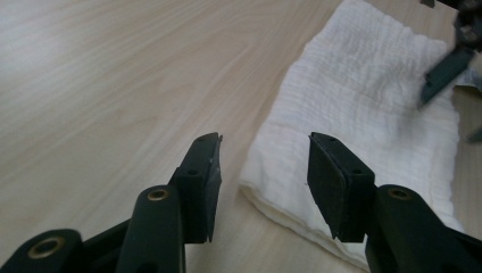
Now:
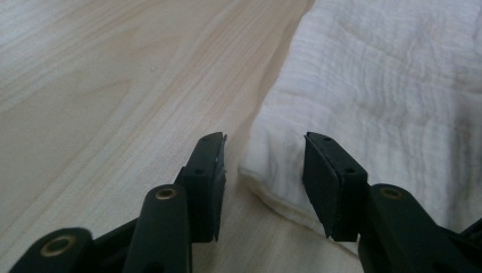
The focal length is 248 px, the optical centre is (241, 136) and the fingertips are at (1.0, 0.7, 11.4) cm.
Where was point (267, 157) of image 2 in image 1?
[259, 170]
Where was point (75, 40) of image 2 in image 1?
[118, 87]
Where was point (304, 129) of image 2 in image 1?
[289, 151]
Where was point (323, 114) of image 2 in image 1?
[304, 140]
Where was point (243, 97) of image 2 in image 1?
[243, 131]
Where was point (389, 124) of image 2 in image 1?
[359, 149]
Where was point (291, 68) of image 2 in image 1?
[279, 106]
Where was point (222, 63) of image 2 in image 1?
[227, 104]
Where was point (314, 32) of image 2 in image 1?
[298, 78]
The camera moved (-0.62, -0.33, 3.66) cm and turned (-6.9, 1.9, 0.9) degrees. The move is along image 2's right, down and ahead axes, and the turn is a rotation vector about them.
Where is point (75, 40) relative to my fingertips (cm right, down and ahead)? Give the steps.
Match in image 1: (118, 87)
Lens distortion: small
With the camera's turn undone = (118, 87) rotated by (6.9, -1.9, -0.9) degrees = (102, 56)
Parallax in x = 102 − 75 = 27 px
Pixels from centre = 102 − 241 = -139 px
Depth = (focal length × move right − pixels from centre × move ahead) ÷ parallax = (248 × (-0.62) − (-139) × 3.66) ÷ 27 = (-153.76 − (-508.74)) ÷ 27 = 354.98 ÷ 27 = 13.1 cm
Right of the camera ≈ -8.9 cm
Down from the camera ≈ -5.2 cm
Offset = (right, down, depth) − fingertips = (-8.9, -5.2, 13.1) − (1.0, 0.7, 11.4) = (-9.9, -5.9, 1.7) cm
Between the fingers? no
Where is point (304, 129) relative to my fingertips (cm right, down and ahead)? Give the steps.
Match in image 1: (289, 151)
Lens distortion: small
With the camera's turn undone = (289, 151) rotated by (6.9, -1.9, -0.9) degrees = (281, 120)
Parallax in x = 281 − 304 = -23 px
Pixels from centre = 281 − 241 = 40 px
Depth = (focal length × move right − pixels from centre × move ahead) ÷ parallax = (248 × (-0.62) − 40 × 3.66) ÷ (-23) = (-153.76 − 146.4) ÷ (-23) = -300.16 ÷ (-23) = 13.1 cm
Right of the camera = (x − centre x) × depth ÷ focal length = (304 − 241) × 13.1 ÷ 248 = 3.3 cm
Down from the camera = (y − centre y) × depth ÷ focal length = (129 − 136) × 13.1 ÷ 248 = -0.4 cm
Offset = (right, down, depth) − fingertips = (3.3, -0.4, 13.1) − (1.0, 0.7, 11.4) = (2.3, -1.1, 1.7) cm
Between the fingers? no
